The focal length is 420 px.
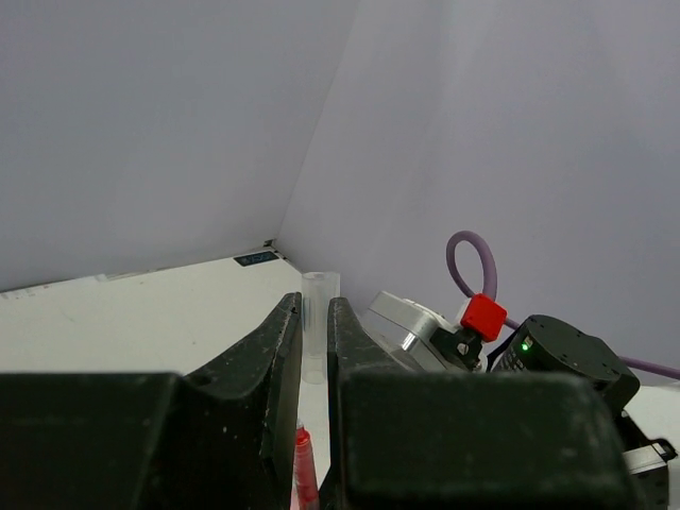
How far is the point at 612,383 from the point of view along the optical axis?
0.232 metres

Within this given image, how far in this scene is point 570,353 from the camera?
238 millimetres

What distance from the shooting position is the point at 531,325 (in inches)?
9.86

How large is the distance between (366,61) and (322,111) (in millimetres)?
135

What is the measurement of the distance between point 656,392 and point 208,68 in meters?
0.659

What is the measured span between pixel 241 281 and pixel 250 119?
0.298 m

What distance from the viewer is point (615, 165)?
23.34 inches

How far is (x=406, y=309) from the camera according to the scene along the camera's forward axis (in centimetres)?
21.3

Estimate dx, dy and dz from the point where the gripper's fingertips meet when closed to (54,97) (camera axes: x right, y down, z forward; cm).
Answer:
(-32.8, -21.1, 34.6)

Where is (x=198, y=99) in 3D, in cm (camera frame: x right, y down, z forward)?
(-20.8, -24.8, 64.4)

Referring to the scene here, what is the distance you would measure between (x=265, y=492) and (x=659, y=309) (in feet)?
2.321

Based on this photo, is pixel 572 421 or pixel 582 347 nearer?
pixel 572 421

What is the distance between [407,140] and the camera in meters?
0.776

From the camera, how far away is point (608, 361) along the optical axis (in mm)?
245

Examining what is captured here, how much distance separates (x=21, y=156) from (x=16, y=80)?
0.091 meters

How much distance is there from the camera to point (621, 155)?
587mm

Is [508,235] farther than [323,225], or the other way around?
[323,225]

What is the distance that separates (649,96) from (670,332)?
33.1cm

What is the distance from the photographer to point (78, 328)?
559 mm

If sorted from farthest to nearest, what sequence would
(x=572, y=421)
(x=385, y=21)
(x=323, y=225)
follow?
(x=323, y=225) → (x=385, y=21) → (x=572, y=421)

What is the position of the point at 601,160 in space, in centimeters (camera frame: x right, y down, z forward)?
(39.4, -14.3, 60.2)

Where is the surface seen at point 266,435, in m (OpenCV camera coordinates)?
(-0.012, 0.031, 0.074)

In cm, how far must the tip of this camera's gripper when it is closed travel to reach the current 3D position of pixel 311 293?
0.9

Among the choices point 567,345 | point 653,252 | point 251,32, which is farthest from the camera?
point 251,32

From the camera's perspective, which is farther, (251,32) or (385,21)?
(385,21)

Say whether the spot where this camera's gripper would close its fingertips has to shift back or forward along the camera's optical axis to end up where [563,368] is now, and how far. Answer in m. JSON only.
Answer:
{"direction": "forward", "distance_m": 0.077}

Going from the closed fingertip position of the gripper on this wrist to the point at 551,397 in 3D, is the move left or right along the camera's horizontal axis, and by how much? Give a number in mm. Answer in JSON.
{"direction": "right", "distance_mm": 23}
